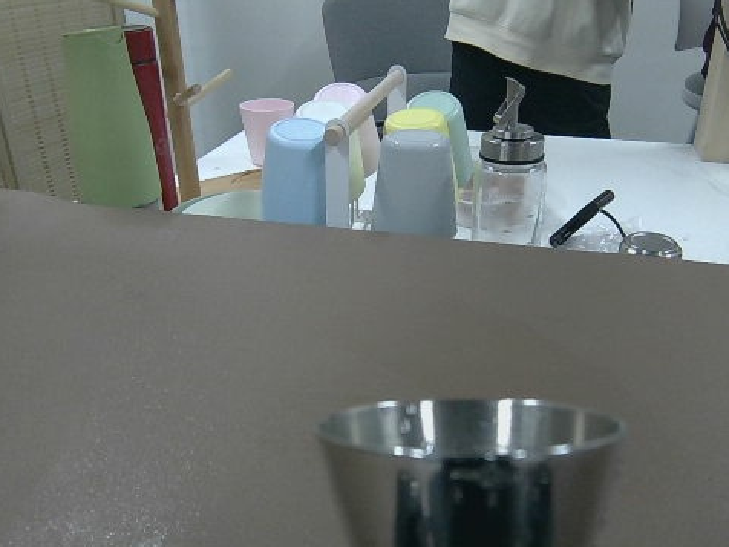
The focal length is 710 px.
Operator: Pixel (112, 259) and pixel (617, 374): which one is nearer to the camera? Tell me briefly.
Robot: Pixel (617, 374) is closer to the camera.
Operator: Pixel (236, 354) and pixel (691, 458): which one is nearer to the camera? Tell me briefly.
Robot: Pixel (691, 458) is closer to the camera.
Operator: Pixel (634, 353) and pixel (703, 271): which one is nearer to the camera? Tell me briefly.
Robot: Pixel (634, 353) is closer to the camera.
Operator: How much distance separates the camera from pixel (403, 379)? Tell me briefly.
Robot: Maybe 426 millimeters.
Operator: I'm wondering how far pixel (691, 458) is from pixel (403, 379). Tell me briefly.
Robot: It comes to 164 millimeters.
